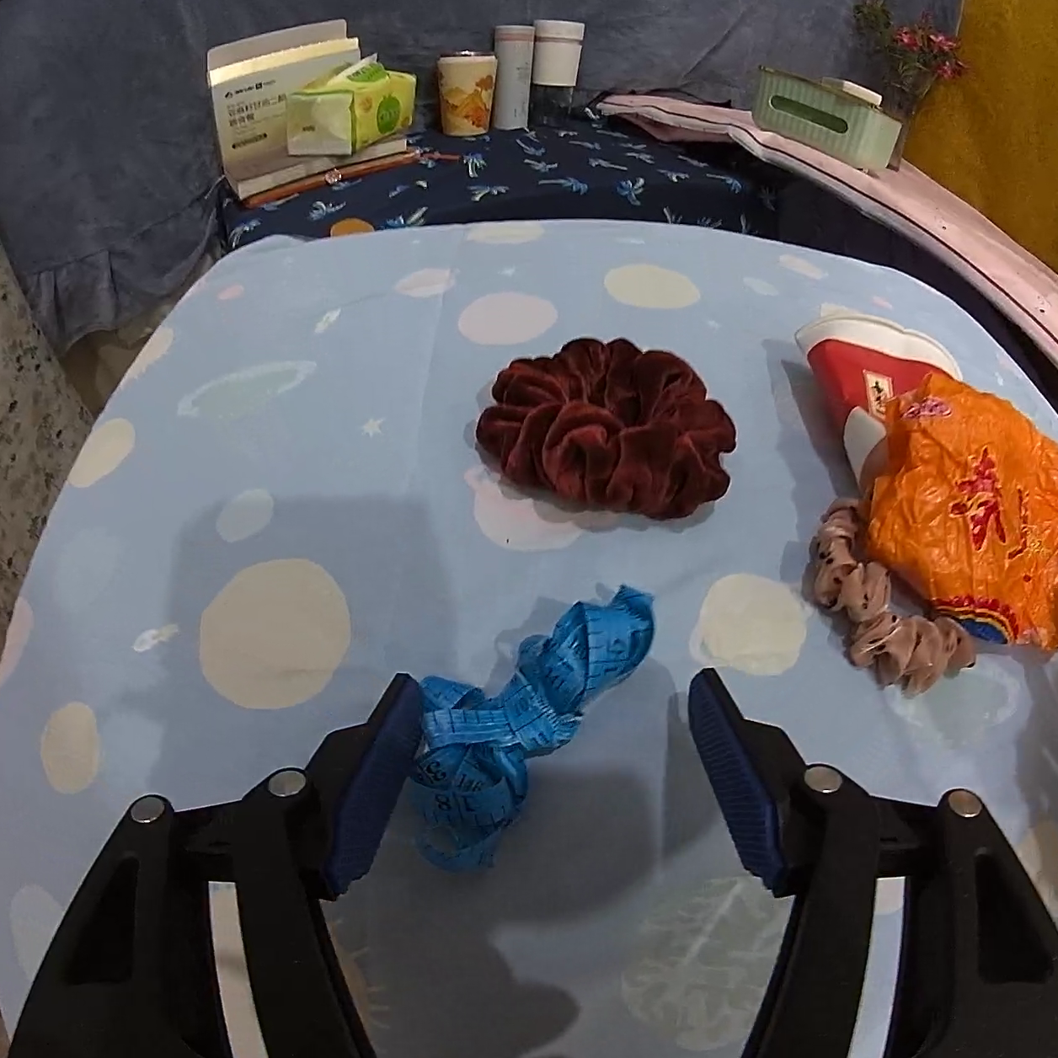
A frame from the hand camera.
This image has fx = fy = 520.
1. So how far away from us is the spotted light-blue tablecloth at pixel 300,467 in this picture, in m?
around 0.174m
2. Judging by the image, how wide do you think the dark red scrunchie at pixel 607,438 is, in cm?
around 8.3cm
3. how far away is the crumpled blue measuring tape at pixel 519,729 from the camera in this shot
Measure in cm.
around 11.0cm
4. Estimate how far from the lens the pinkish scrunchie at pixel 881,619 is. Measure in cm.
around 13.2cm
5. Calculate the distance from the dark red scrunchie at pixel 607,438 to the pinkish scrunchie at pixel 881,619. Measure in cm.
around 9.9cm
